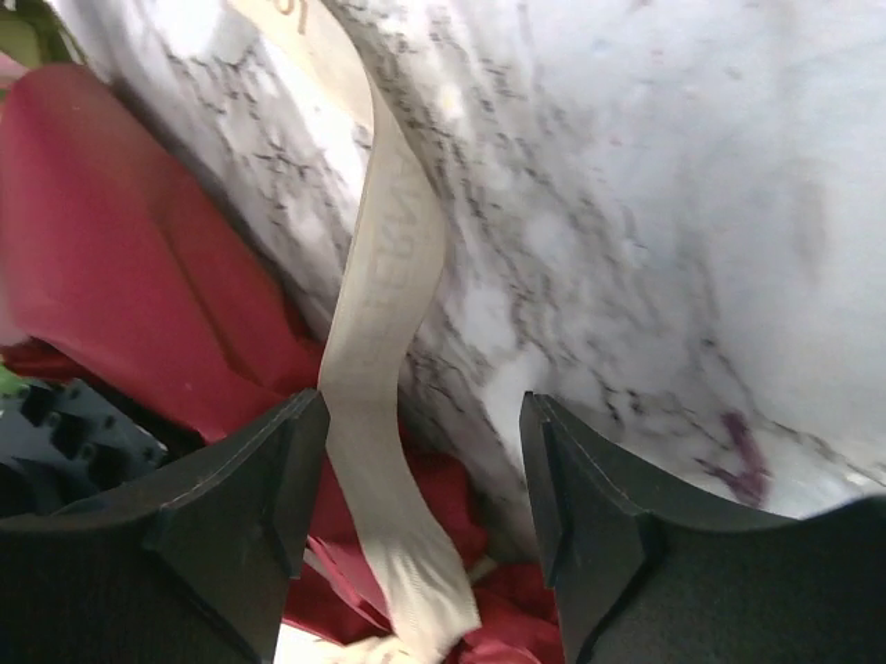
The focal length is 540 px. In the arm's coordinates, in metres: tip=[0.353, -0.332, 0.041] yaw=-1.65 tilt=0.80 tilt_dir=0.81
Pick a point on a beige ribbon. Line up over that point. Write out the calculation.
Beige ribbon: at (398, 245)
Spot straight below the gripper: (470, 378)
Gap right in the picture ≈ -0.010 m
Gap up in the picture ≈ 0.042 m
Picture right, in the arm's axes = (cos(yaw), sin(yaw)) = (cos(-1.65), sin(-1.65)) = (-0.079, -0.997)
Picture up, in the arm's axes = (-sin(yaw), cos(yaw)) = (0.997, -0.079)
Move = gap right · picture right + gap up · picture up = -0.010 · (-0.079, -0.997) + 0.042 · (0.997, -0.079) = (0.043, 0.007) m
New position = tip + move = (0.353, -0.332) + (0.043, 0.007) = (0.396, -0.325) m
Distance to move = √(0.043² + 0.007²) = 0.044 m
Lined up already (within 0.02 m)? 0.044 ≥ 0.02, so no
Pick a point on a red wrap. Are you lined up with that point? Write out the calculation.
Red wrap: at (140, 293)
Spot straight below the gripper: (470, 378)
Gap right in the picture ≈ -0.065 m
Gap up in the picture ≈ 0.030 m
Picture right, in the arm's axes = (cos(yaw), sin(yaw)) = (cos(-1.65), sin(-1.65)) = (-0.079, -0.997)
Picture up, in the arm's axes = (-sin(yaw), cos(yaw)) = (0.997, -0.079)
Move = gap right · picture right + gap up · picture up = -0.065 · (-0.079, -0.997) + 0.030 · (0.997, -0.079) = (0.035, 0.062) m
New position = tip + move = (0.353, -0.332) + (0.035, 0.062) = (0.388, -0.270) m
Distance to move = √(0.035² + 0.062²) = 0.071 m
Lined up (within 0.02 m)? 0.071 ≥ 0.02, so no
